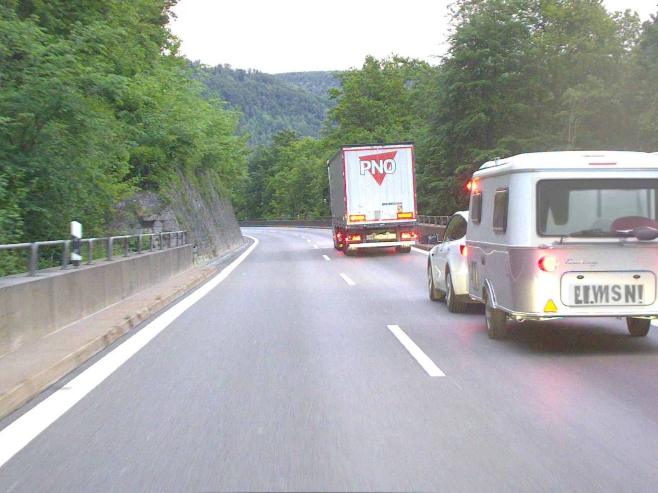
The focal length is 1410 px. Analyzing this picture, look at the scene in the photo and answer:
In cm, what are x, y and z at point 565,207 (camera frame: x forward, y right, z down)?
(1441, 241, -40)

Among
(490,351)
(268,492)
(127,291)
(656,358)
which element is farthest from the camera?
(127,291)

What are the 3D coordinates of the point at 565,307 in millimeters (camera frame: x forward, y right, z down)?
(14336, 2398, 617)

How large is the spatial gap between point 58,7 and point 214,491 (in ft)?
127

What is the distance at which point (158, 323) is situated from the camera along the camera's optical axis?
20.5 metres

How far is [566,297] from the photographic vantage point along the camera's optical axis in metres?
14.4

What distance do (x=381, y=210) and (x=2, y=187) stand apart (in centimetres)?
1979

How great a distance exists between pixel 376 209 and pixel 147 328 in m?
29.7

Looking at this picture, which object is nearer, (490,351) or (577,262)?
(577,262)

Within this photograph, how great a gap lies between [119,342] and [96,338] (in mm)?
660

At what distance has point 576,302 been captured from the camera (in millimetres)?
14357

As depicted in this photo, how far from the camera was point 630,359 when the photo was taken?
578 inches

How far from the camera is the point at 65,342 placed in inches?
627

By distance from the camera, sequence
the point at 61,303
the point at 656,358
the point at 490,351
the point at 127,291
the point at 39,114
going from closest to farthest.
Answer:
1. the point at 656,358
2. the point at 490,351
3. the point at 61,303
4. the point at 127,291
5. the point at 39,114

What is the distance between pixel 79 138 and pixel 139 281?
1289 cm

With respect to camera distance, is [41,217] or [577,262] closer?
[577,262]

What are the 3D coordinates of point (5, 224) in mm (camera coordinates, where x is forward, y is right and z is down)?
(31005, -7141, -472)

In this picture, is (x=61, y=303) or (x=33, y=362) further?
(x=61, y=303)

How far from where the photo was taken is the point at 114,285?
72.4 feet

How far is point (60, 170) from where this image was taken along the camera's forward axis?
3514cm

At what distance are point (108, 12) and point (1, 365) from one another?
34002 mm

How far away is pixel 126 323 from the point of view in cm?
1891

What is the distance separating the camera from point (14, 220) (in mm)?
31169
